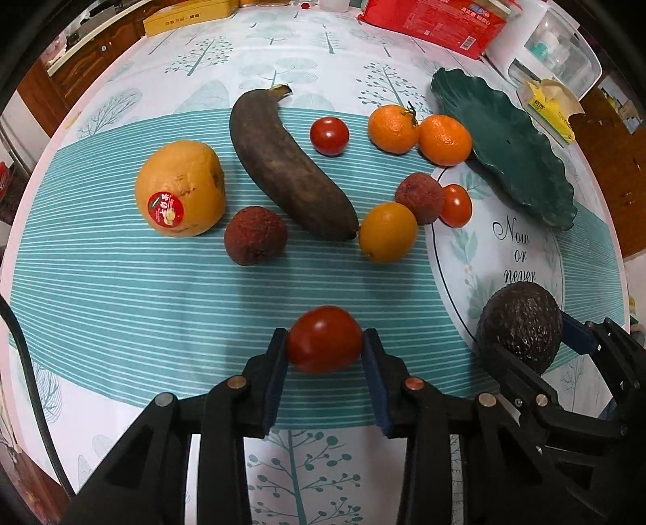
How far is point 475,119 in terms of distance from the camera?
8.18 inches

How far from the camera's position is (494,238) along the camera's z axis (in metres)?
0.169

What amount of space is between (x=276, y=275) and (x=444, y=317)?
10.8 centimetres

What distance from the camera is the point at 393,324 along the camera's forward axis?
0.458 feet

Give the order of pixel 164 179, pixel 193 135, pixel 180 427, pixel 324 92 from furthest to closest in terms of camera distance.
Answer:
pixel 324 92 → pixel 193 135 → pixel 164 179 → pixel 180 427

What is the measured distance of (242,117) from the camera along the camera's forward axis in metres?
0.129

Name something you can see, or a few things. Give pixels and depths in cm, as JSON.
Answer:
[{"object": "red tomato", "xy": [324, 344], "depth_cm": 10.5}, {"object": "worktop", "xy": [121, 303], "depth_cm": 11.9}, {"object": "brown banana", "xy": [289, 166], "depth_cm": 12.2}]

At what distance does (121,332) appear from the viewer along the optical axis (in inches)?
4.50

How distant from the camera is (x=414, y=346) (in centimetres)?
13.8

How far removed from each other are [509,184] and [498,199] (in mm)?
28

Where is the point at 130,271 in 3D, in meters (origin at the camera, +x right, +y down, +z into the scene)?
(-0.122, -0.002, 0.124)

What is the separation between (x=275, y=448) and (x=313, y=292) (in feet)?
0.304

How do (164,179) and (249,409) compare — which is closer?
(249,409)

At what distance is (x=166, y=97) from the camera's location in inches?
6.50

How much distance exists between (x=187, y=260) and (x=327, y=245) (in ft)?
0.277

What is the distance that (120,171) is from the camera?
0.140m

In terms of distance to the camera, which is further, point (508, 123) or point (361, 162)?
point (508, 123)

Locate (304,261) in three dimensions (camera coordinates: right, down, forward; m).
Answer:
(-0.010, -0.007, 0.142)
